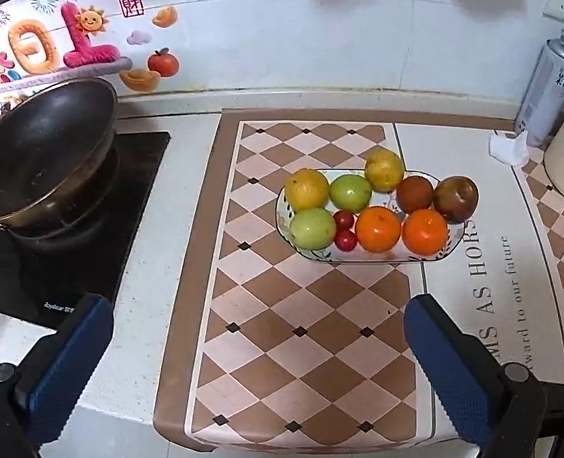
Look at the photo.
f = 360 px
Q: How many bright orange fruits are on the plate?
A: There are two bright orange fruits on the plate.
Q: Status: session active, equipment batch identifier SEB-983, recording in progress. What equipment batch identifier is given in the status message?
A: The equipment batch identifier is SEB-983.
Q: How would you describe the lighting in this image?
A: The scene is evenly and brightly lit, with the objects clearly visible.
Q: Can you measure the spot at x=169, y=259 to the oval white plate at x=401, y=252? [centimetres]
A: 32.7
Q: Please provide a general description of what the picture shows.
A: The picture shows a kitchen counter with a plate of assorted fruit on a brown and pale diamond-patterned mat, a dark wok on a black cooktop to the left, and two gripper fingers at the lower edges.
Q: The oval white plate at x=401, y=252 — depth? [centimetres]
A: 47.3
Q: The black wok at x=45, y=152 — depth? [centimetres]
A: 53.9
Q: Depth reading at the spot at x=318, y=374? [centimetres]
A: 40.4
